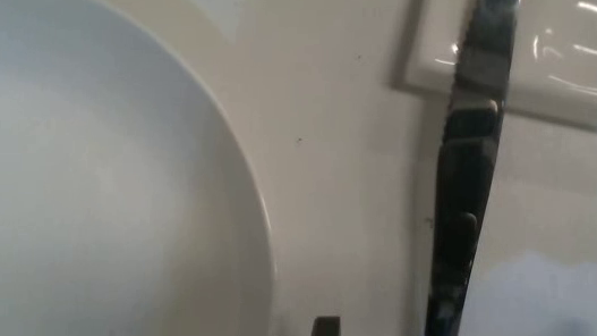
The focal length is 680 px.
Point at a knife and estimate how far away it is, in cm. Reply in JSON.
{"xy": [471, 134], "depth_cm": 21.6}
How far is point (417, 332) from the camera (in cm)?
22.3
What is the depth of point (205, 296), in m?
0.215
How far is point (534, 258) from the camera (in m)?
0.225
